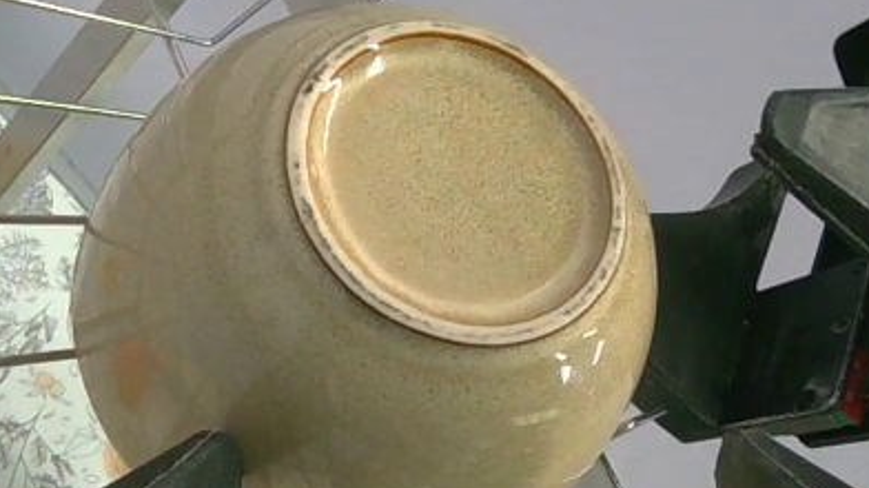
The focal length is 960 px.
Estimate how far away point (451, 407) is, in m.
0.144
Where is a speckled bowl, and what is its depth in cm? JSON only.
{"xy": [364, 271], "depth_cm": 14.0}
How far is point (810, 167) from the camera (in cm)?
17.1
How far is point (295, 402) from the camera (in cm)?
14.3
